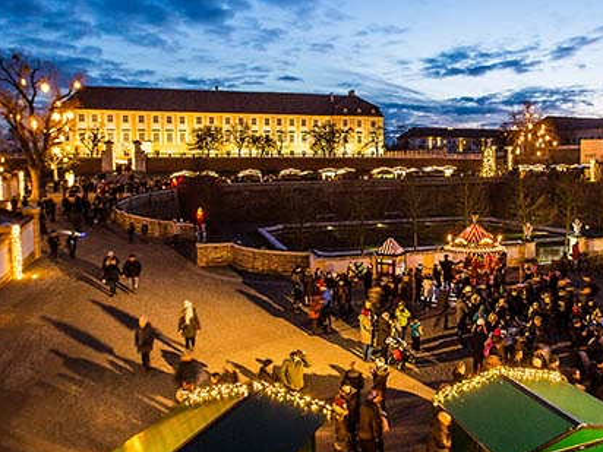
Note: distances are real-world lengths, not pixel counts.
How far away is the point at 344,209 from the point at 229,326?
3177cm

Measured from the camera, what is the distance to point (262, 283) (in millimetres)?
20355

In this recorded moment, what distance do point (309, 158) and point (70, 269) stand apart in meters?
43.6

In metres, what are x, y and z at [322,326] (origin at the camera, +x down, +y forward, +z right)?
(2.60, 15.19, 0.62)

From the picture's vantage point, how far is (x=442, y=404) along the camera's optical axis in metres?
6.86

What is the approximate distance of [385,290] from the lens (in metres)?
16.1

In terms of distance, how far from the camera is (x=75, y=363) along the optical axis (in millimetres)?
12620

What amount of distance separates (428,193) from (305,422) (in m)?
43.7

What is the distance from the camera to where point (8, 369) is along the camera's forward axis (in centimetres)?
1213

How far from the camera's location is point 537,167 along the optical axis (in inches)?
2135

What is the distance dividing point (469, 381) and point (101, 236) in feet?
67.9

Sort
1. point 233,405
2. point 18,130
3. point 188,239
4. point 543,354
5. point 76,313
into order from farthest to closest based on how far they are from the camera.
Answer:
point 18,130 > point 188,239 > point 76,313 > point 543,354 > point 233,405

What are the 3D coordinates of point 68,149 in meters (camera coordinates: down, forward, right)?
(-8.19, 66.59, -24.01)

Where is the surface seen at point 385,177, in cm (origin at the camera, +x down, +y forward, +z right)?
(-425, 5031, 752)

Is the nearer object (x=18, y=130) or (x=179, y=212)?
(x=18, y=130)

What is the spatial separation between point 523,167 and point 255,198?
2599 centimetres

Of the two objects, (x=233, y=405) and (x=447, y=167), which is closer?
(x=233, y=405)

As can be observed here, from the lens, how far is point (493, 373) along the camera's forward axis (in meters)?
7.03

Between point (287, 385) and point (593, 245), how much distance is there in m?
18.0

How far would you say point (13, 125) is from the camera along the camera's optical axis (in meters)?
31.2

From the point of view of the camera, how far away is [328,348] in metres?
13.8

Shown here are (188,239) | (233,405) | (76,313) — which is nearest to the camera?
(233,405)

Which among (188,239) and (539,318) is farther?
(188,239)
